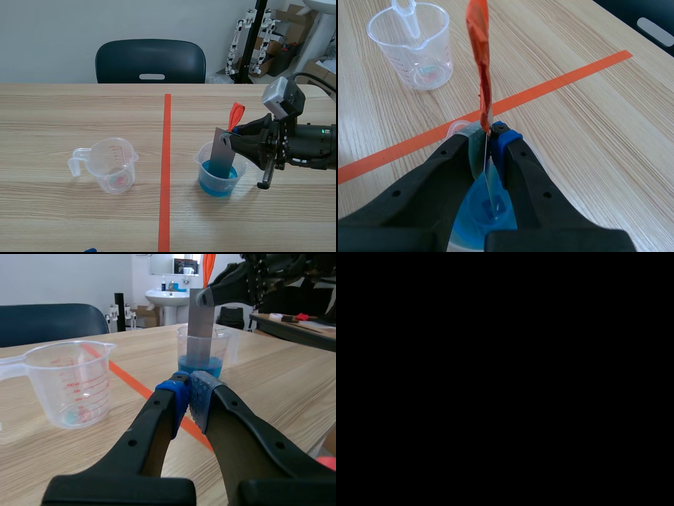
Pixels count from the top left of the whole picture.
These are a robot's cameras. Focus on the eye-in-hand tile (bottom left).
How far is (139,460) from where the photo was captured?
6.3 cm

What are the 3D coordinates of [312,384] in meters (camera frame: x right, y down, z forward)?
(0.260, 0.002, 0.374)

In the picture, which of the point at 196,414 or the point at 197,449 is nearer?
the point at 196,414

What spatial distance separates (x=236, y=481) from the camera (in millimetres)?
87

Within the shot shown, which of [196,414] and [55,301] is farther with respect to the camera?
[55,301]

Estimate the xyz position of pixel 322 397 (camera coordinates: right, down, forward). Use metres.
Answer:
(0.250, 0.022, 0.335)

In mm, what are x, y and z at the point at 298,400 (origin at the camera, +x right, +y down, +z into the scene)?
(204, 26, 323)

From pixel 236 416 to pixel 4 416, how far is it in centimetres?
29.9

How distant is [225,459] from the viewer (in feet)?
0.32

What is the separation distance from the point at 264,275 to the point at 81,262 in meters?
2.16

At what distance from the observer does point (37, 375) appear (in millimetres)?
196

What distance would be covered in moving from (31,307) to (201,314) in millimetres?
622

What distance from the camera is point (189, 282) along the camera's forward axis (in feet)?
8.35

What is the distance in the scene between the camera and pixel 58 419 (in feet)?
0.77

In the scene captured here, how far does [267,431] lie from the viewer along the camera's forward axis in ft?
0.24

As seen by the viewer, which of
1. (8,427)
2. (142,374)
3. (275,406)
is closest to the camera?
(8,427)

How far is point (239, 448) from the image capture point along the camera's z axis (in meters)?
0.08

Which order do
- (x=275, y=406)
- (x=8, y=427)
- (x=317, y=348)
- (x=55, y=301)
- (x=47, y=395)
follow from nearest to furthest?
(x=47, y=395) → (x=8, y=427) → (x=275, y=406) → (x=317, y=348) → (x=55, y=301)

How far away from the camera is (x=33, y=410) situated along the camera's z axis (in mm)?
276

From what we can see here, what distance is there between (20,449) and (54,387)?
0.08 metres

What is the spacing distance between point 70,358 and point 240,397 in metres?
0.25

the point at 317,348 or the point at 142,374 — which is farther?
the point at 317,348

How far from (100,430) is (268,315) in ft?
3.54
